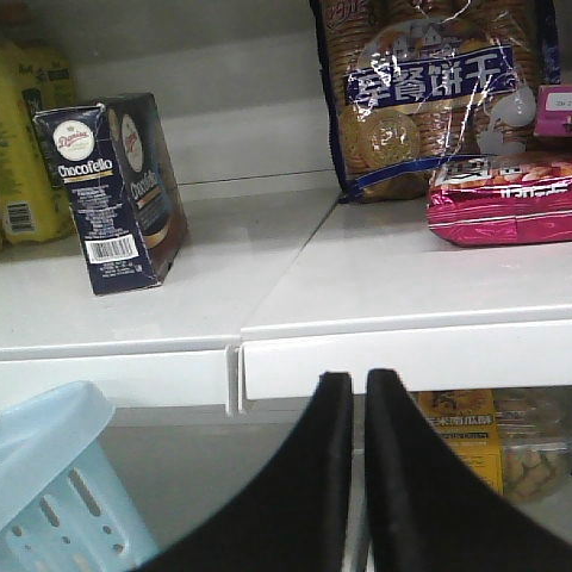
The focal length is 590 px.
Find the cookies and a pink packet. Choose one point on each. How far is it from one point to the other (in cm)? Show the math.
Cookies: at (111, 192), depth ≈ 36.9 cm
Pink packet: at (534, 197), depth ≈ 33.7 cm
Offset in the image plane ≈ 25.5 cm
Depth offset = 36.9 − 33.7 = 3.2 cm
Straight-line distance = √(offset in the image plane² + depth offset²) = √(25.5² + 3.2²) = 25.7 cm
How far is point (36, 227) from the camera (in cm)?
55.2
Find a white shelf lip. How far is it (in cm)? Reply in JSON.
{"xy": [474, 348], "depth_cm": 26.7}
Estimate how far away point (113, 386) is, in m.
0.318
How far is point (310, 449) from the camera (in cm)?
8.5
